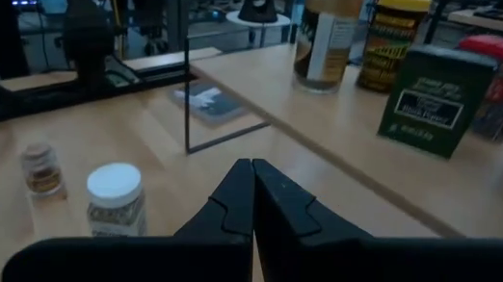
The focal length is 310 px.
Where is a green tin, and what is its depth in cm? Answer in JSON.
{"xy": [445, 76], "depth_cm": 23.5}
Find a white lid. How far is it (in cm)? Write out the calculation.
Pixel: (114, 182)
Endpoints: (87, 190), (139, 180)
Size in pixels = sqrt((139 - 87)^2 + (190 - 180)^2) = 53 px
Actual size: about 4.2 cm
Depth = focal length * actual size / size in pixels = 310 * 4.2 / 53 = 24.6 cm
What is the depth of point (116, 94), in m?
0.639
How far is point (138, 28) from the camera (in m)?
3.001
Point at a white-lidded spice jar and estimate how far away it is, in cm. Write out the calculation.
Pixel: (116, 211)
Endpoints: (90, 200), (144, 198)
Size in pixels = sqrt((144 - 90)^2 + (200 - 198)^2) = 54 px
Actual size: about 4.5 cm
Depth = focal length * actual size / size in pixels = 310 * 4.5 / 54 = 25.8 cm
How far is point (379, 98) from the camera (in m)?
0.351
